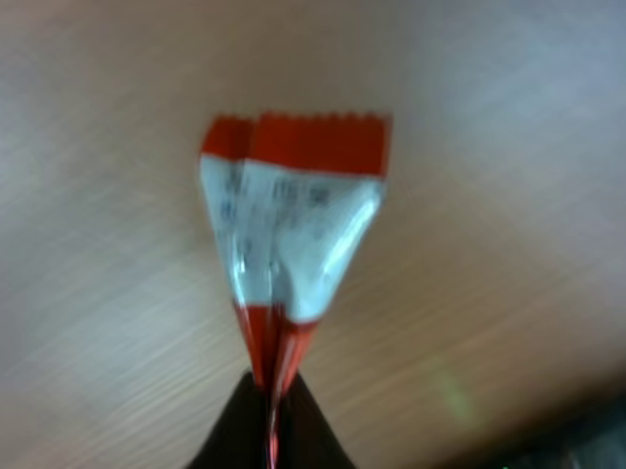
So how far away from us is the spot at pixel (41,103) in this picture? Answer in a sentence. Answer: The spot at pixel (41,103) is at a depth of 0.118 m.
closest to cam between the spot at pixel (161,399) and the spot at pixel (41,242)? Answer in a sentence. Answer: Between the spot at pixel (161,399) and the spot at pixel (41,242), the lens is nearest to the spot at pixel (41,242).
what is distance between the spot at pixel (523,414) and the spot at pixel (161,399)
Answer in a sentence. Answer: The 3D distance between the spot at pixel (523,414) and the spot at pixel (161,399) comes to 0.262 m.
